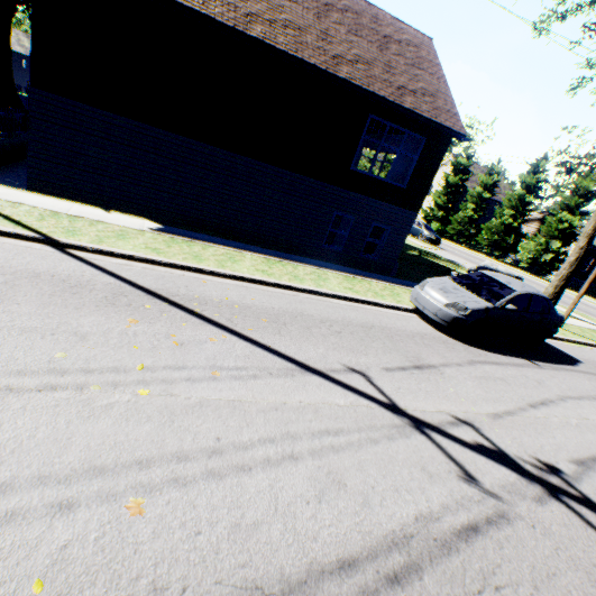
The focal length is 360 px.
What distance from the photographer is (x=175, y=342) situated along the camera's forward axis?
4942 mm

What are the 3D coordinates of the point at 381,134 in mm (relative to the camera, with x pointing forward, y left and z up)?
(22286, -4847, 9685)

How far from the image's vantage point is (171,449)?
323 centimetres

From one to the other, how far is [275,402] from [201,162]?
11071mm

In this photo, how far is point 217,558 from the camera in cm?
248

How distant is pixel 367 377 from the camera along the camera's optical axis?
5.92 metres

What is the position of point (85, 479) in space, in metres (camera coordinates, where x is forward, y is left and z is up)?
(2.67, 1.69, -1.44)

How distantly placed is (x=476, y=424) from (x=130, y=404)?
5029 mm

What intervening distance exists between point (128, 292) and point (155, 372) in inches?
90.3

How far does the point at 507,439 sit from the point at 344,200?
11.9 m

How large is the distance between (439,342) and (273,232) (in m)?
8.54

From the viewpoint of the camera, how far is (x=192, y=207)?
44.5 ft

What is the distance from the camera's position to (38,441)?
283 centimetres

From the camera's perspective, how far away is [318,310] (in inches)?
323

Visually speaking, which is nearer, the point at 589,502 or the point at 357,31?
the point at 589,502

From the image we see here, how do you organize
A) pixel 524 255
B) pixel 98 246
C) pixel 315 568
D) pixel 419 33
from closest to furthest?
pixel 315 568
pixel 98 246
pixel 419 33
pixel 524 255

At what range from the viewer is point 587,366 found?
1139cm

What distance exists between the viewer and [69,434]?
299 centimetres

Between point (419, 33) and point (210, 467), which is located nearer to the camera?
point (210, 467)

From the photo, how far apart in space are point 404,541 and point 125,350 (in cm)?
370

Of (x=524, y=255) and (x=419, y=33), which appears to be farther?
(x=524, y=255)

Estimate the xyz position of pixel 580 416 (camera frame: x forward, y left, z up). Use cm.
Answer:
(740, -556, -238)

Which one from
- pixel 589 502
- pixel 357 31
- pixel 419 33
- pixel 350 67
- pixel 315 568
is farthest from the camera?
pixel 419 33
